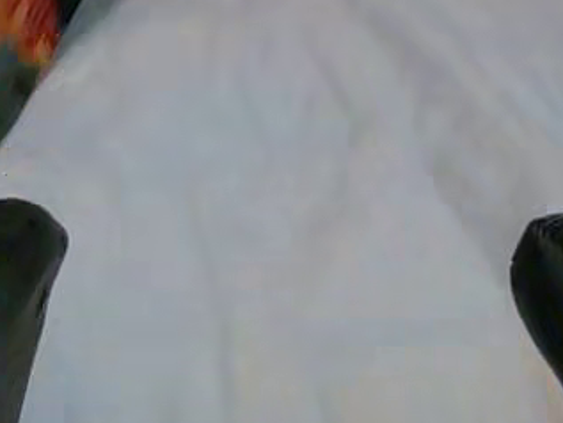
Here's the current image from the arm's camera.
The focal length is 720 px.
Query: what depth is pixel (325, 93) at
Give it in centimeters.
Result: 36.2 cm
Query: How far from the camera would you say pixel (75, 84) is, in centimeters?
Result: 33.5 cm
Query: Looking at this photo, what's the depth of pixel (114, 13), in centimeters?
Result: 38.5 cm
